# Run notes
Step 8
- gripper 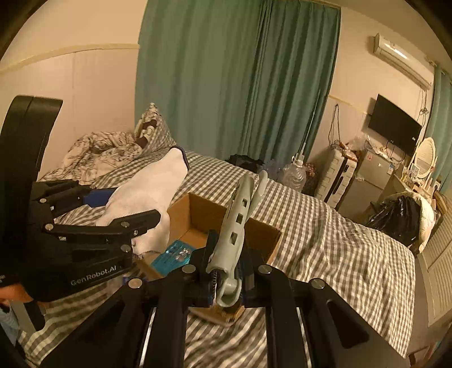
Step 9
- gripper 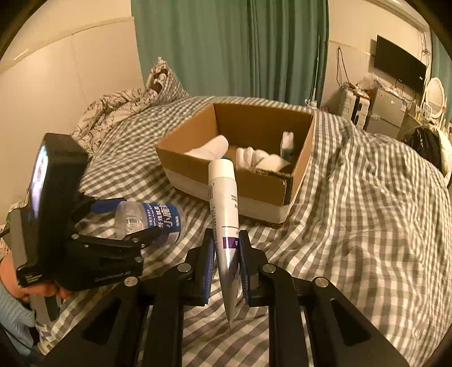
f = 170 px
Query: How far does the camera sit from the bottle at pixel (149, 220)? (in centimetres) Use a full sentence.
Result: The photo places the bottle at pixel (149, 220) at a depth of 20.0 centimetres.
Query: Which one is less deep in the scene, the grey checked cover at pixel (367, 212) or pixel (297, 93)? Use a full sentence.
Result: Of the grey checked cover at pixel (367, 212) and pixel (297, 93), the camera is closer to the grey checked cover at pixel (367, 212).
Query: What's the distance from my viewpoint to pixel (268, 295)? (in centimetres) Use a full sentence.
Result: The photo places pixel (268, 295) at a depth of 6.3 centimetres.
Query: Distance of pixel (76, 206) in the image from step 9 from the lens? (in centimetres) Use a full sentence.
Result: Pixel (76, 206) in the image from step 9 has a depth from the camera of 14.0 centimetres.
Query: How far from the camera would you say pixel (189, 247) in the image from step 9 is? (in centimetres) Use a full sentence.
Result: From where the picture was taken, pixel (189, 247) in the image from step 9 is about 24.6 centimetres away.
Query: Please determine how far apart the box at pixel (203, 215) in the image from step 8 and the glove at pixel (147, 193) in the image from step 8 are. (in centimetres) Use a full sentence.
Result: The Euclidean distance from the box at pixel (203, 215) in the image from step 8 to the glove at pixel (147, 193) in the image from step 8 measures 24.3 centimetres.
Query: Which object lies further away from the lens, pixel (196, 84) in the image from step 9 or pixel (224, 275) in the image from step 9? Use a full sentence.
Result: Of the two, pixel (196, 84) in the image from step 9 and pixel (224, 275) in the image from step 9, the farther is pixel (196, 84) in the image from step 9.
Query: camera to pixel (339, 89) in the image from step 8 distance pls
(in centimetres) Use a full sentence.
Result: The distance from the camera to pixel (339, 89) in the image from step 8 comes out to 141.6 centimetres.
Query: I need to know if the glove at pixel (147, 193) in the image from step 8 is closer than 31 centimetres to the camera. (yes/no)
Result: Yes
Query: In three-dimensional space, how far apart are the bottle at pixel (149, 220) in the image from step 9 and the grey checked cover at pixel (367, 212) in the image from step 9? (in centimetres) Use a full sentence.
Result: The grey checked cover at pixel (367, 212) in the image from step 9 lies at a distance from the bottle at pixel (149, 220) in the image from step 9 of about 32.3 centimetres.
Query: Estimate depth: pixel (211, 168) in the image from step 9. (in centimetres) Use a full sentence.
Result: The estimated depth of pixel (211, 168) in the image from step 9 from the camera is 12.7 centimetres.
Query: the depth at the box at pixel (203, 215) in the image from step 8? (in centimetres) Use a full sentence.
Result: The photo places the box at pixel (203, 215) in the image from step 8 at a depth of 39.5 centimetres.
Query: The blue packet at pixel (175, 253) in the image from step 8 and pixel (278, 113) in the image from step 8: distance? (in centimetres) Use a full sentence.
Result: A straight line from the blue packet at pixel (175, 253) in the image from step 8 to pixel (278, 113) in the image from step 8 would be 204.8 centimetres long.
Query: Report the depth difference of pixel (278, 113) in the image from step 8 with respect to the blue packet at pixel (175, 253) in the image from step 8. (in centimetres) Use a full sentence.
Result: Depth-wise, pixel (278, 113) in the image from step 8 exceeds the blue packet at pixel (175, 253) in the image from step 8 by 159.3 centimetres.
